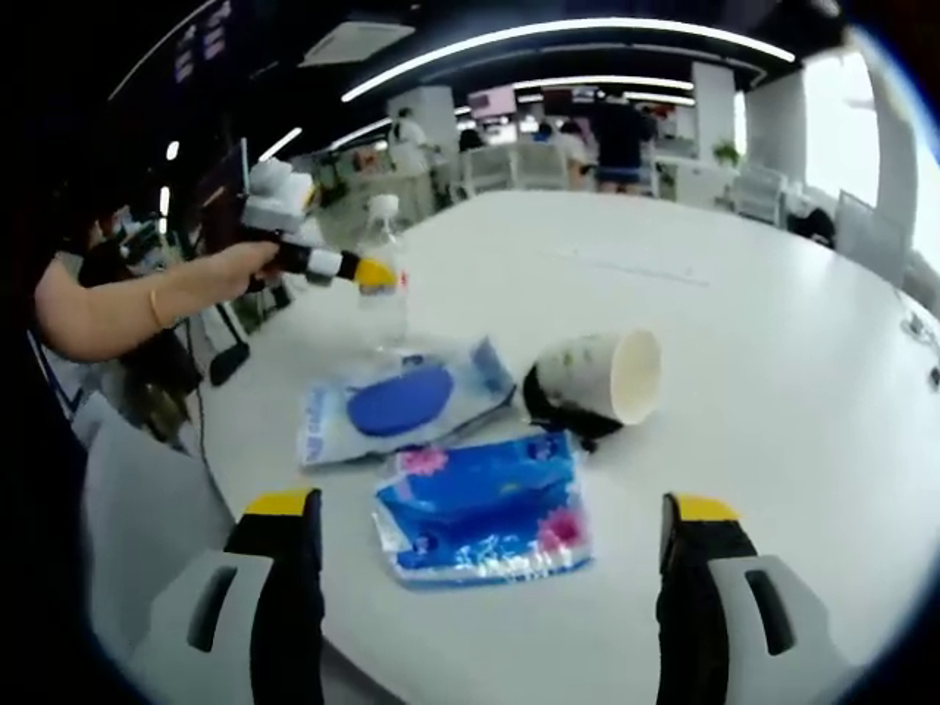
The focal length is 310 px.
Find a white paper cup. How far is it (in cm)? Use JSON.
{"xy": [608, 375], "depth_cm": 18.5}
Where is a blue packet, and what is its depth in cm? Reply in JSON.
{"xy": [491, 513], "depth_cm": 17.8}
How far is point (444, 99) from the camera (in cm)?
333.4
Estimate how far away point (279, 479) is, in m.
0.238
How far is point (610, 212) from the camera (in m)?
0.700
